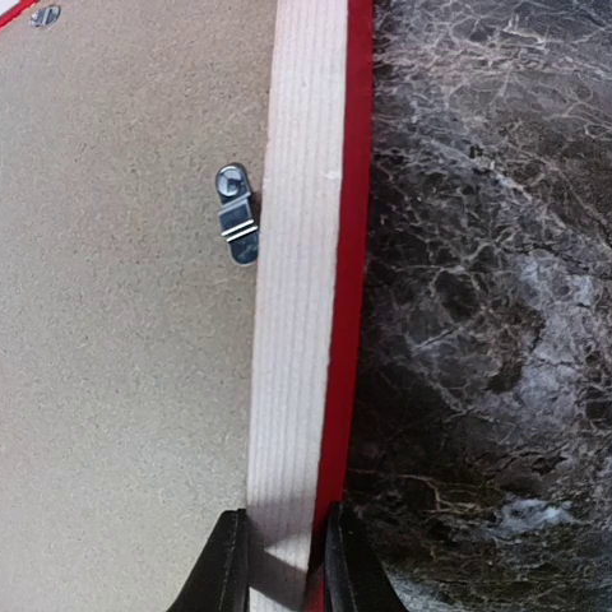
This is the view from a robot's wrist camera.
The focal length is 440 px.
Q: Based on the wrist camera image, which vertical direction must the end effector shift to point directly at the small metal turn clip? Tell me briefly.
Up, as the camera sees it.

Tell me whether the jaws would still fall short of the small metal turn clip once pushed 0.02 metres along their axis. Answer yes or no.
Yes.

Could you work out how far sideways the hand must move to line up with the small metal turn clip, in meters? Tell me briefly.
Roughly 0.012 metres left.

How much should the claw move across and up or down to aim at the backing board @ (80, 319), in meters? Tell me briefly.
That's 0.064 metres left and 0.029 metres up.

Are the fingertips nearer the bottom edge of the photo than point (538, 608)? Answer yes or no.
No.

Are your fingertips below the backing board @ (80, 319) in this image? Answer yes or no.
Yes.

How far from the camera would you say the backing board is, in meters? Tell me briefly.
The depth is 0.126 metres.

